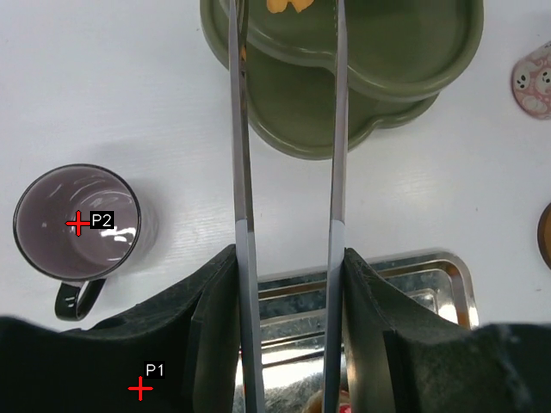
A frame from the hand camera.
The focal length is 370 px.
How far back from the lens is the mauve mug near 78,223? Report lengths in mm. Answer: ~367 mm
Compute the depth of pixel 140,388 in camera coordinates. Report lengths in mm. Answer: ~57 mm
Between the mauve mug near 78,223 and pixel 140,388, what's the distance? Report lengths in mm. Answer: ~352 mm
